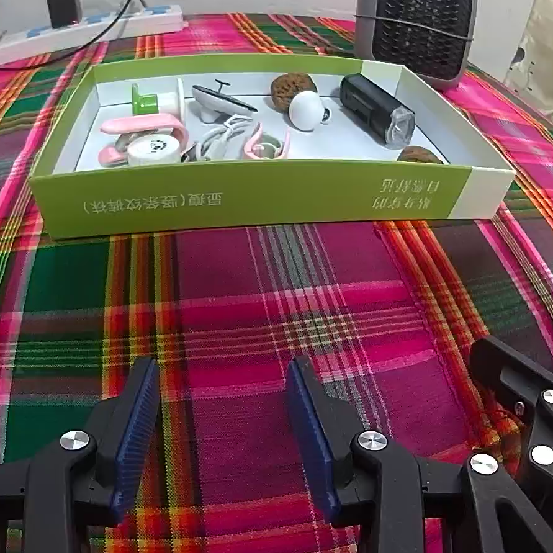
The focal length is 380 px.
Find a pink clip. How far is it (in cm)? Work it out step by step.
Location: (259, 144)
Edges: (248, 139), (288, 148)
Apparent size = sqrt((288 - 248)^2 + (148 - 139)^2) = 41 px
True size ≈ 2.1 cm
Distance = focal length * true size / apparent size = 380 * 2.1 / 41 = 19.5 cm
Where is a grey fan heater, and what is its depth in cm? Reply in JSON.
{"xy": [414, 15], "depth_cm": 25.2}
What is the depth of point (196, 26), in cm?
42.8
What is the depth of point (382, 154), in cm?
21.7
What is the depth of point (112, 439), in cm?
7.6
